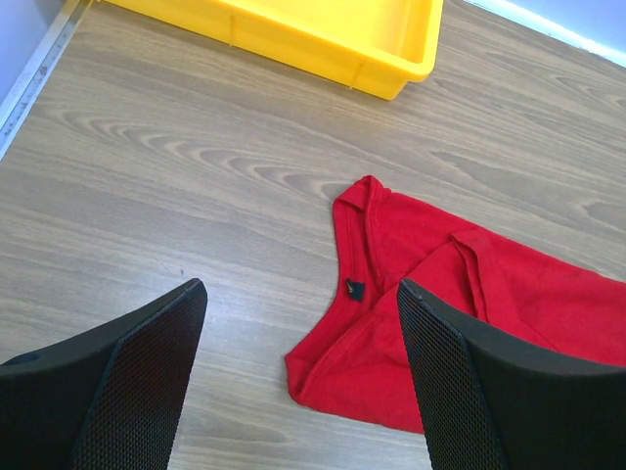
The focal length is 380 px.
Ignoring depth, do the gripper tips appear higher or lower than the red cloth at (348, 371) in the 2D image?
higher
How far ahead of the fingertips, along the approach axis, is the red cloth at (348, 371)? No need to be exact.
about 3 centimetres
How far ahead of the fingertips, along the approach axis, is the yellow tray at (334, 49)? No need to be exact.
about 27 centimetres
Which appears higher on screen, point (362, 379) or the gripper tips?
the gripper tips
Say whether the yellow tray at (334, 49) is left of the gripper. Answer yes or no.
no
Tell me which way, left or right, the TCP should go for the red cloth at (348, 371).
right
